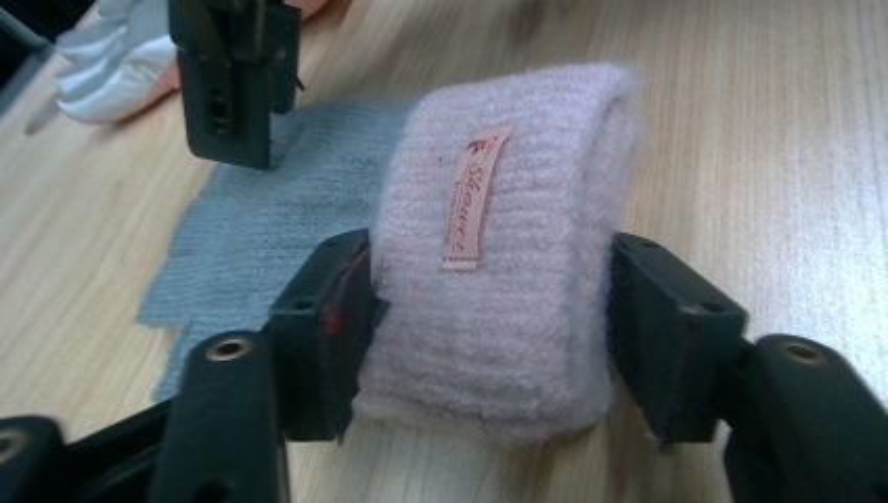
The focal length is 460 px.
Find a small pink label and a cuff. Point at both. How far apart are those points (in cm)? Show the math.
Small pink label: pixel (468, 198), depth ≈ 9.2 cm
Cuff: pixel (503, 260), depth ≈ 9.8 cm
Offset across the image ≈ 1.5 cm
Depth offset = 9.8 − 9.2 = 0.6 cm
Straight-line distance = √(offset across the image² + depth offset²) = √(1.5² + 0.6²) = 1.6 cm
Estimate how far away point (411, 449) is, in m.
0.111
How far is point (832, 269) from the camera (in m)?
0.093
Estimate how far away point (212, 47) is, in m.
0.124
